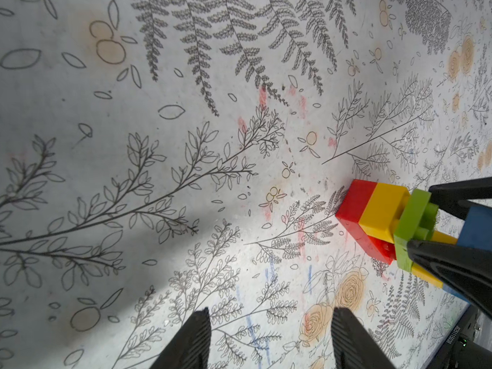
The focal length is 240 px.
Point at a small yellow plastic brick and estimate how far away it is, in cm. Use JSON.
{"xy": [389, 198], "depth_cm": 15.5}
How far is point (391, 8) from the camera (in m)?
0.183
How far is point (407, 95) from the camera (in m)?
0.213
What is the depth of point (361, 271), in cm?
20.4
